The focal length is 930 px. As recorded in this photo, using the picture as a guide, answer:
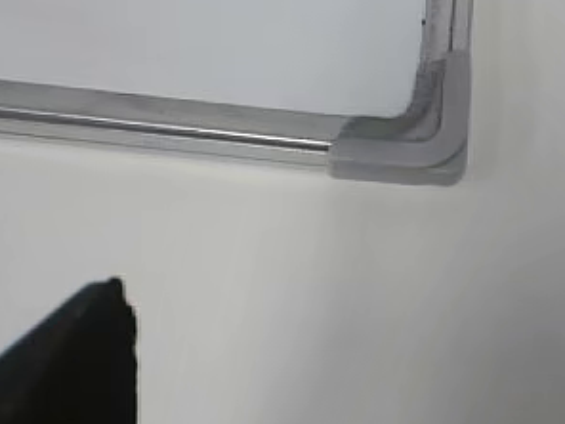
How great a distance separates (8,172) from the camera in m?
0.344

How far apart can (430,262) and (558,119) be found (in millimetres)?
72

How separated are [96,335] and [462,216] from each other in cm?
23.1

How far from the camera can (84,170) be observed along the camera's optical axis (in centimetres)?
34.2

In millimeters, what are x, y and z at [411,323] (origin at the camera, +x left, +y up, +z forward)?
(-43, -37, 312)

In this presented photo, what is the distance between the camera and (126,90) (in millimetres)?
348

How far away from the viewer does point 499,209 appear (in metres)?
0.323

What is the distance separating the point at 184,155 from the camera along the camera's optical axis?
1.116 ft

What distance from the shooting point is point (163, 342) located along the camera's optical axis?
12.55 inches

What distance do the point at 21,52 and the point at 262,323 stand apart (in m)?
0.137

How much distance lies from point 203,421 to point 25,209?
97 millimetres

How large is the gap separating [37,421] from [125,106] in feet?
0.842

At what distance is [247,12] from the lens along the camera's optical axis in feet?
1.163

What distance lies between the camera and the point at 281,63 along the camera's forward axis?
0.346 m

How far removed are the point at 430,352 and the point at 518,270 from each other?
41 millimetres

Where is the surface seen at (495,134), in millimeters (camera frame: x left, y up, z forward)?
(-77, 28, 332)

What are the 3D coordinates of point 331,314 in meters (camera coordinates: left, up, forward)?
(-0.016, -0.034, 0.316)

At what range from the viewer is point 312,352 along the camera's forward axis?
1.026ft
